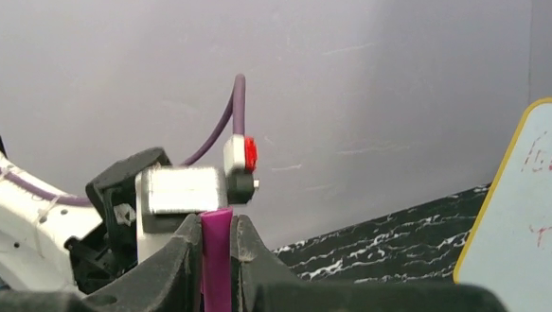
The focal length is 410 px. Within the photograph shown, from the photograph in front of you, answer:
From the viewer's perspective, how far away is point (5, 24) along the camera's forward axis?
0.600m

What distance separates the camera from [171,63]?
2.190 feet

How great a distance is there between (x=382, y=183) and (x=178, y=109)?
41.9 cm

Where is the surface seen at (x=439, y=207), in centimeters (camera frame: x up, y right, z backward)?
(-9.8, 30.4, -79.3)

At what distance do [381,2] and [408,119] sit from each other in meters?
0.217

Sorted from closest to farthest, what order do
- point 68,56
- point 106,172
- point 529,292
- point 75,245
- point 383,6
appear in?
point 106,172
point 75,245
point 529,292
point 68,56
point 383,6

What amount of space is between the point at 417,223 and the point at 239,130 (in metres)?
0.611

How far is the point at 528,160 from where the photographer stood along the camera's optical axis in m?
0.551

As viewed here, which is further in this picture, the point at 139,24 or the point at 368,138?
the point at 368,138

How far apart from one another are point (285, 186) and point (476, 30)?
42.7 centimetres

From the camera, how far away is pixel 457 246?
0.692 metres

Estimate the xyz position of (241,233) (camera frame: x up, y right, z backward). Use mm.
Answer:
(-22, -10, -118)

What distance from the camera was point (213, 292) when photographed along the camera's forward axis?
5.46 inches

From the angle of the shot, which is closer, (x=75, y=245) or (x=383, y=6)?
(x=75, y=245)

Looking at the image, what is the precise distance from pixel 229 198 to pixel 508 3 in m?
0.722

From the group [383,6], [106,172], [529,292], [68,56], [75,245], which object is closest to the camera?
[106,172]

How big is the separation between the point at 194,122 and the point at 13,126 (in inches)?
12.03

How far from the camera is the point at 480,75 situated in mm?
776

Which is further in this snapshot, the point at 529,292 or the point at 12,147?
the point at 12,147

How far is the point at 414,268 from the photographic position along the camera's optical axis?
0.668 metres

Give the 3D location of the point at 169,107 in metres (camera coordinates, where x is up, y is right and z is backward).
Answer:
(0.083, -0.182, -0.693)

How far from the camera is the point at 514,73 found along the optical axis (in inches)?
31.01

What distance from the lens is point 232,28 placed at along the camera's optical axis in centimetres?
66.5
